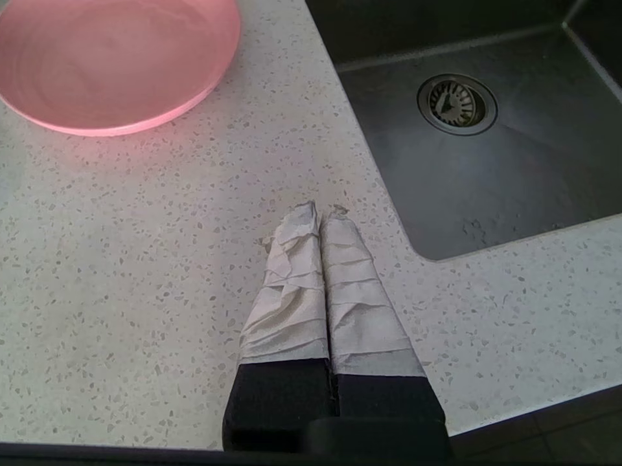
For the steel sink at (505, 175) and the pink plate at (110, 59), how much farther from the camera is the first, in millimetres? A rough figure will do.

241 mm farther.

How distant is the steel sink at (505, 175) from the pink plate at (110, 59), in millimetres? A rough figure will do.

My estimate is 502 mm.

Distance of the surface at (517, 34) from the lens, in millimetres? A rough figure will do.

It's about 719 mm away.

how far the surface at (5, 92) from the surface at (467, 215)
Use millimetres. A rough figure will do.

Roughly 512 mm in a straight line.

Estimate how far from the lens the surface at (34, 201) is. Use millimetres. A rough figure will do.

It's roughly 285 mm from the lens.

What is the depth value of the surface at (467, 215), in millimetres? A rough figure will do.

The depth is 560 mm.

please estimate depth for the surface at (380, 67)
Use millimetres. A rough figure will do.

About 678 mm from the camera.

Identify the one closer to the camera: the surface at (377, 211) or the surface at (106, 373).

The closer one is the surface at (106, 373).

